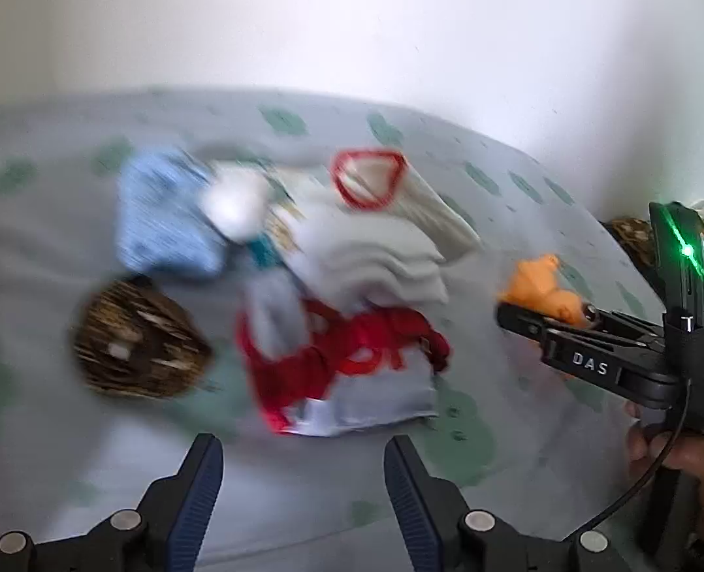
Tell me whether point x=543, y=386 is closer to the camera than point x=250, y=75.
Yes

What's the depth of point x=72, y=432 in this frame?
0.135 m

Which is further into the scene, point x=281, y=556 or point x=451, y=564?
Point x=281, y=556

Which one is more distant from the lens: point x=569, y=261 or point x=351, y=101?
Point x=351, y=101

